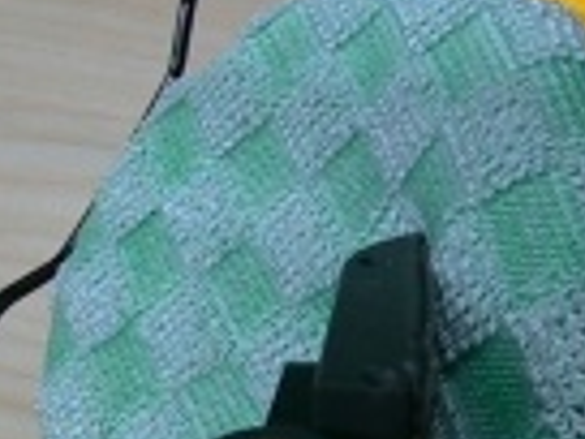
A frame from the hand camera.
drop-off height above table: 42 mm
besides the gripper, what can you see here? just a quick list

checked fabric item, thin dark cord, wood-look surface, bit of something yellow

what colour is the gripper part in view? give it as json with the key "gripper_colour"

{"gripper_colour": "black"}

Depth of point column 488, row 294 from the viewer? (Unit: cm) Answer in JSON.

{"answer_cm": 9}

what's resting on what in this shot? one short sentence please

the green and white checked fabric item is on a light wood-look surface.

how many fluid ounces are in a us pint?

16 fluid ounces

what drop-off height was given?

42 mm

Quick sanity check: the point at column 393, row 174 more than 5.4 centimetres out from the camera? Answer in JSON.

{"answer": true}

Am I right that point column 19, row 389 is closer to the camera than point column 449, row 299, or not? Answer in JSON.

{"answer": false}

